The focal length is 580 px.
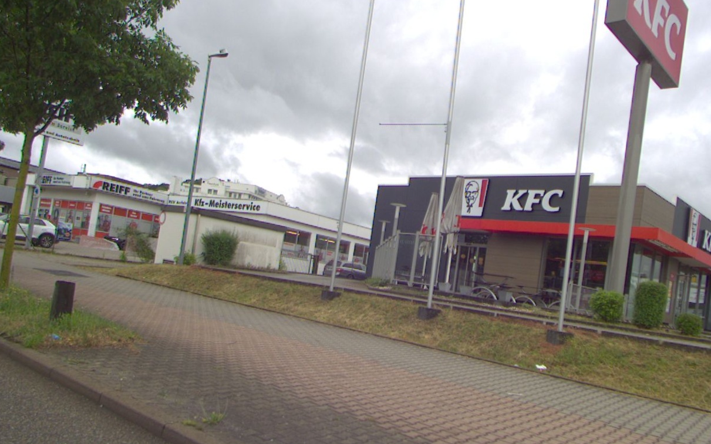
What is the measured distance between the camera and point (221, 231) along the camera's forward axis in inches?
990

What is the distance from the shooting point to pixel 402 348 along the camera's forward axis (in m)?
10.4

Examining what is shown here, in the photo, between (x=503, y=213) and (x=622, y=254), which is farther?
(x=503, y=213)

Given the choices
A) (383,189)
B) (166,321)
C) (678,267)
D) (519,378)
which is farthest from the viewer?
(383,189)

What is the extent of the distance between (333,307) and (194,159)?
9481 millimetres

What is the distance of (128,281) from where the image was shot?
17485mm

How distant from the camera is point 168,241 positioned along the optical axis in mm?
25242

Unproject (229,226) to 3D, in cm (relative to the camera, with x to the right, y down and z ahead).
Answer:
(-539, 23, 2547)

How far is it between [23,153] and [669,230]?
24.3 meters

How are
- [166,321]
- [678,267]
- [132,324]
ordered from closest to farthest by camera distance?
[132,324] → [166,321] → [678,267]

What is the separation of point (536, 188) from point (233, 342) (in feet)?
65.3

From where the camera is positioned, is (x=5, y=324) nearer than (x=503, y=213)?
Yes

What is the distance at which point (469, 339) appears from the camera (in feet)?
37.3

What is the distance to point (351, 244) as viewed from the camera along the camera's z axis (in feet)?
155

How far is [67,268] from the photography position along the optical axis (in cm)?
1984

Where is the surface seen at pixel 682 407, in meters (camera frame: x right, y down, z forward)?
(4.62, 2.51, 7.79)

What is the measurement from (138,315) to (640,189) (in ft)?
64.0

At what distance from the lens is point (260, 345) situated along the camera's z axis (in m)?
8.91

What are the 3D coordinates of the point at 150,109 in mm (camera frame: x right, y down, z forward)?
(-3592, -1880, 10590)

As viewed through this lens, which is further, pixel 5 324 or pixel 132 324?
pixel 132 324

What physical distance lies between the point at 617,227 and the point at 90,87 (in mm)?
16840

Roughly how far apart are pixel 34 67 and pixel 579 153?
32.1 ft

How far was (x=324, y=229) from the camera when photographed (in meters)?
44.6
